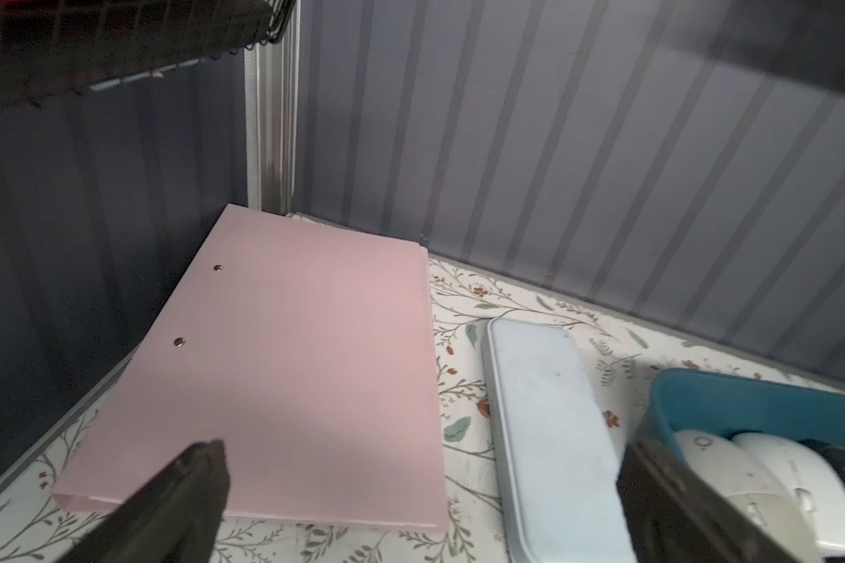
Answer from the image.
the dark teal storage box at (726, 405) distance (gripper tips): 39.6 cm
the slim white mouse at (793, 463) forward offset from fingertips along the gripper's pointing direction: 14.9 cm
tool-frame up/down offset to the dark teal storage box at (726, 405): 21.0 cm down
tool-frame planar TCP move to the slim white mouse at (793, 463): 29.1 cm right, 21.2 cm down
